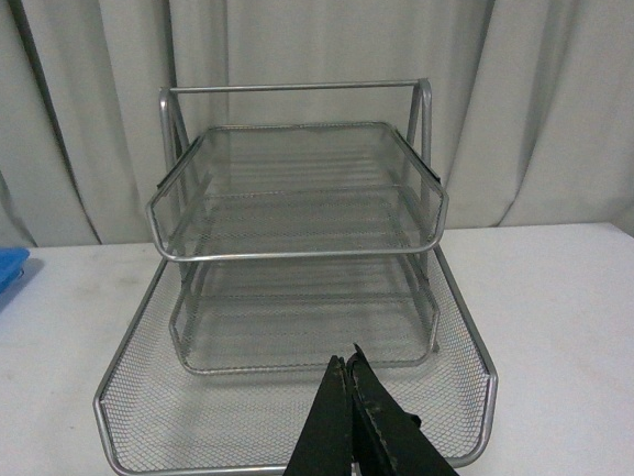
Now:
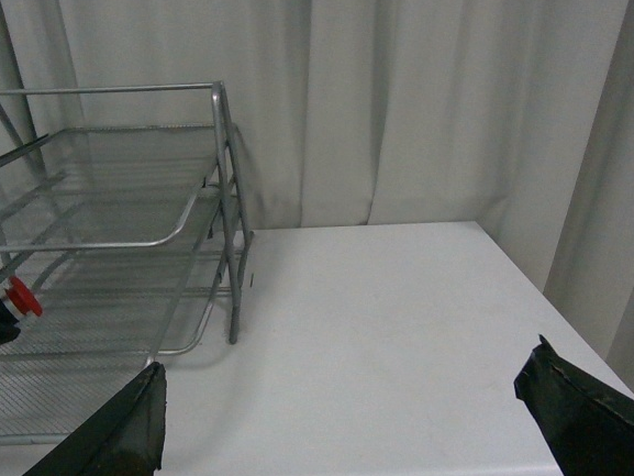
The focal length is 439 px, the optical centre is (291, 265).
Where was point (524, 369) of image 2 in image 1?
on the gripper
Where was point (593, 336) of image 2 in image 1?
hidden
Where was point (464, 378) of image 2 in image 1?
hidden
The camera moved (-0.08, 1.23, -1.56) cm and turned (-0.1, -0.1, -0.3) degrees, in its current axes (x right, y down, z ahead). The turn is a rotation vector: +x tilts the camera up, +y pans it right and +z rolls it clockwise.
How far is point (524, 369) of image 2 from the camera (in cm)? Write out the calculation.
Match in image 1: it moves with the camera, so can't triangulate
Estimated depth ≈ 10.1 cm
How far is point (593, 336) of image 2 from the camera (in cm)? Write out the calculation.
Match in image 1: hidden, so can't triangulate
Estimated depth ≈ 74.6 cm
